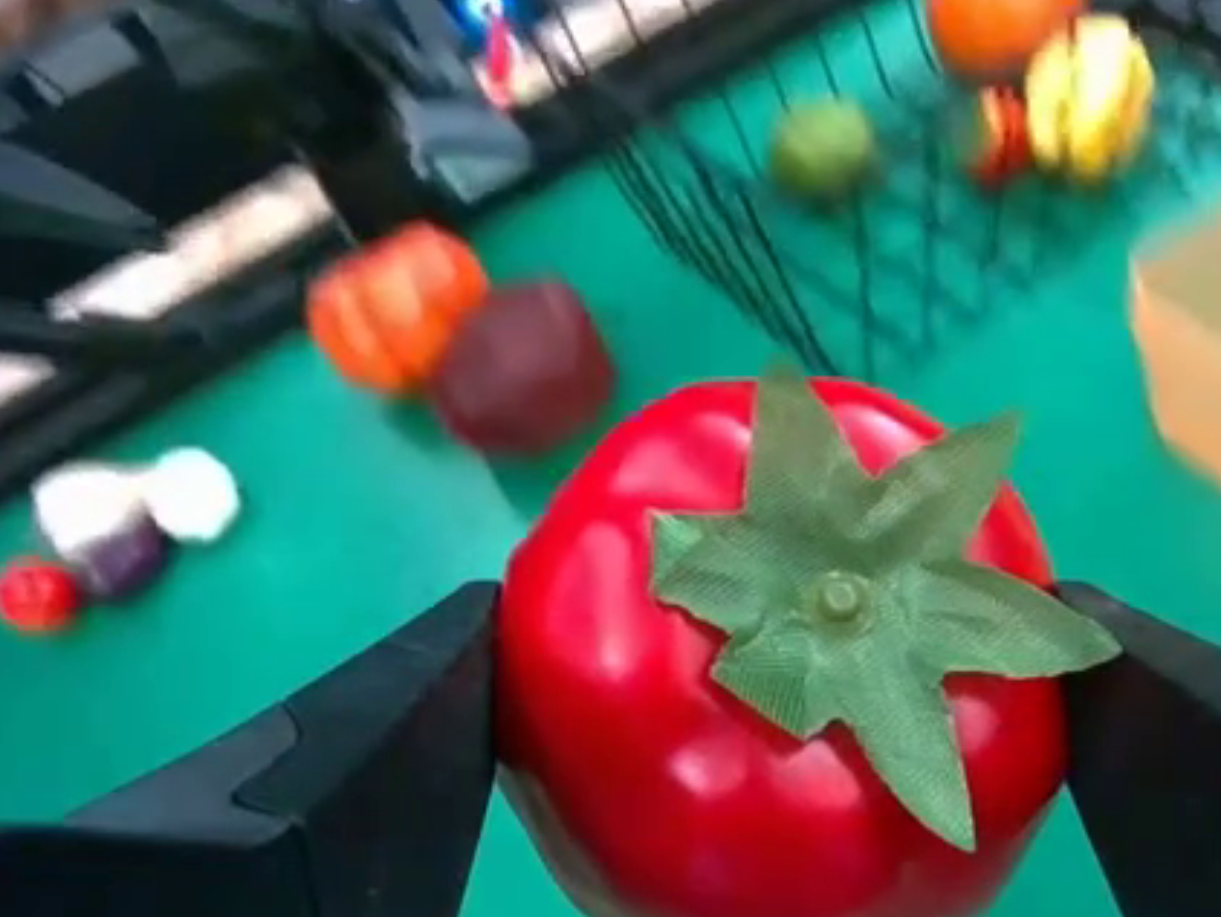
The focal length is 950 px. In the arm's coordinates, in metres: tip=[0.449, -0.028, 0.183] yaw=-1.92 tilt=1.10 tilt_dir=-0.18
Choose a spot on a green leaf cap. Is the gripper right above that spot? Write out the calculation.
Green leaf cap: pixel (785, 687)
Spot straight below the gripper: (797, 633)
Error right in the image ~ 0.003 m
Error up in the image ~ -0.016 m
Image right, in the arm's axes = (cos(yaw), sin(yaw)) = (cos(-1.92), sin(-1.92)) = (-0.342, -0.940)
Image up, in the arm's axes = (-sin(yaw), cos(yaw)) = (0.940, -0.342)
Move = error right * image right + error up * image up = 0.003 * (-0.342, -0.940) + (-0.016) * (0.940, -0.342) = (-0.016, 0.003) m
Goal = tip + move = (0.449, -0.028) + (-0.016, 0.003) = (0.433, -0.025) m
Length of the move = sqrt((-0.016)**2 + 0.003**2) = 0.016 m
Lined up (within 0.02 m)? 0.016 < 0.02, so yes
